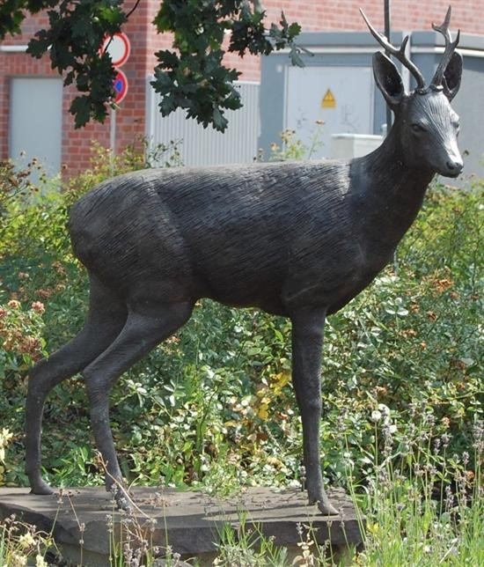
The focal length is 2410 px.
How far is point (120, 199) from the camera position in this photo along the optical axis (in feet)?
32.5

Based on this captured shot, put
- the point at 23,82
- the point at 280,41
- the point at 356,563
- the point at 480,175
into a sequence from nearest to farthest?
1. the point at 356,563
2. the point at 280,41
3. the point at 480,175
4. the point at 23,82

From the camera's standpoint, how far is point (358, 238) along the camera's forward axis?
9.65 meters

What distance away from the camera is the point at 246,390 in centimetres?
1291

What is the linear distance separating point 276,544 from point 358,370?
11.0ft

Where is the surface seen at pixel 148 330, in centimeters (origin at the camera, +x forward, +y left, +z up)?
(978, 38, -19)

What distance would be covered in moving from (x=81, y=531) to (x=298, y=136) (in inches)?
787

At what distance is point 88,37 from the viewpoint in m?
14.1

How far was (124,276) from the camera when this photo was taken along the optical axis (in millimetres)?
9867

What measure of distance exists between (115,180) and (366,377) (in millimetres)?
3379

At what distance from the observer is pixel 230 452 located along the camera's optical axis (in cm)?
1228

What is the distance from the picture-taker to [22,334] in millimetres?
10968

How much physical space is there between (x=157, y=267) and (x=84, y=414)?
11.8 ft

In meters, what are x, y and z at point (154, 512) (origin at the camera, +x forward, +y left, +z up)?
(9.78, 0.36, -0.93)

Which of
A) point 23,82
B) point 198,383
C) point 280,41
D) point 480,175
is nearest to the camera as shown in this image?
point 198,383

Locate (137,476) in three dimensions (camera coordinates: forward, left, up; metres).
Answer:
(11.97, 0.52, -0.96)

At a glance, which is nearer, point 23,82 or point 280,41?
point 280,41

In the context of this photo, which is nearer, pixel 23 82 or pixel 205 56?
pixel 205 56

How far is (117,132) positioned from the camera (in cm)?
3377

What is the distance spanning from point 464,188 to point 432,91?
1346cm

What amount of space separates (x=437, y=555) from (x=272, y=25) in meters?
7.21

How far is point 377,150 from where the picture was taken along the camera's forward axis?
9.83 metres

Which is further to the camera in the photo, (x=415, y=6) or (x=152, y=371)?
(x=415, y=6)
